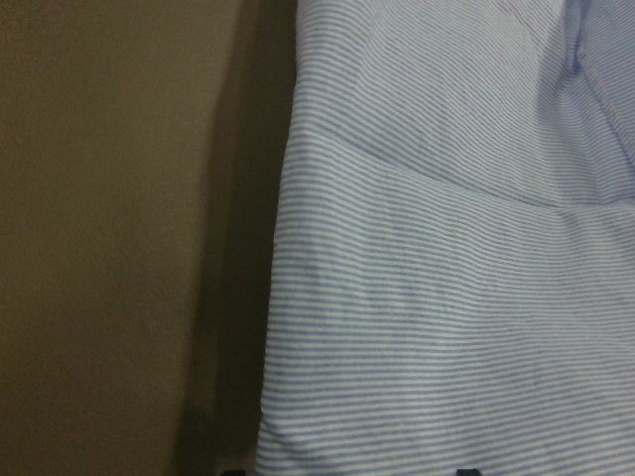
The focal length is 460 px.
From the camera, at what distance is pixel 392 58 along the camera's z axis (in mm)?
196

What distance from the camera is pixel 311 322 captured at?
15.5 centimetres

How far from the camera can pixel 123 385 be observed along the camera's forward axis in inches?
5.52

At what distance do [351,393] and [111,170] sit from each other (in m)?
0.107

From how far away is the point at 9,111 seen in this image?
0.427 ft

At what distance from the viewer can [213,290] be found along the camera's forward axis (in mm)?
160

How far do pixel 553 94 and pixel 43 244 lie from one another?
30.3 cm

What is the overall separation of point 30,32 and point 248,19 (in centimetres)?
7.7

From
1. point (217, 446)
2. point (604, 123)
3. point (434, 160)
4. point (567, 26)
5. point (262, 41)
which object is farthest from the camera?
point (567, 26)

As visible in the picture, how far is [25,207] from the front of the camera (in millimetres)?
130

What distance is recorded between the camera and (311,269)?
0.157 meters

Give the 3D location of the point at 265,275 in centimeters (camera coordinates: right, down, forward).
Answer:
(-2.0, 1.3, 17.2)

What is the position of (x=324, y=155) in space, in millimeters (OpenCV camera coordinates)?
(2, -31, 168)

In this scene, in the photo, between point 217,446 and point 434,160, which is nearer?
point 217,446

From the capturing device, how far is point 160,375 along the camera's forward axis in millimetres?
147

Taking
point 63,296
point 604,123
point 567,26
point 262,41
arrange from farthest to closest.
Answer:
point 567,26
point 604,123
point 262,41
point 63,296

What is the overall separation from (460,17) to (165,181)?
0.581 feet

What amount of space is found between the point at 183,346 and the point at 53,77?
92 mm

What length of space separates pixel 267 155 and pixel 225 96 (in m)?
0.026

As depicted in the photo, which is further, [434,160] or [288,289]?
[434,160]

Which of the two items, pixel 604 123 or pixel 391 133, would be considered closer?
pixel 391 133

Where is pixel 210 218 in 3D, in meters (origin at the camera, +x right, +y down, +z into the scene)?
(-0.038, -0.008, 0.162)

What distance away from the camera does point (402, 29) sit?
8.05 inches
